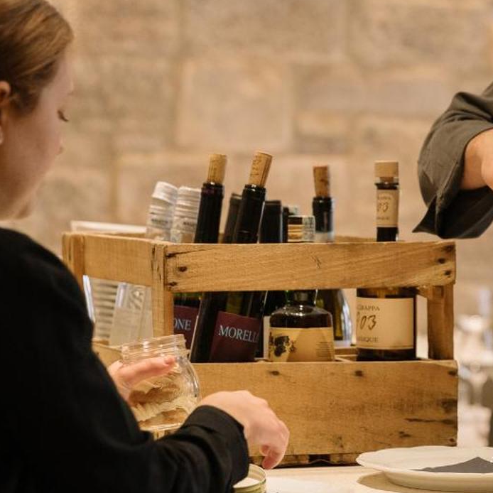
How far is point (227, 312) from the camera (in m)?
2.28
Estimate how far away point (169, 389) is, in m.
1.87
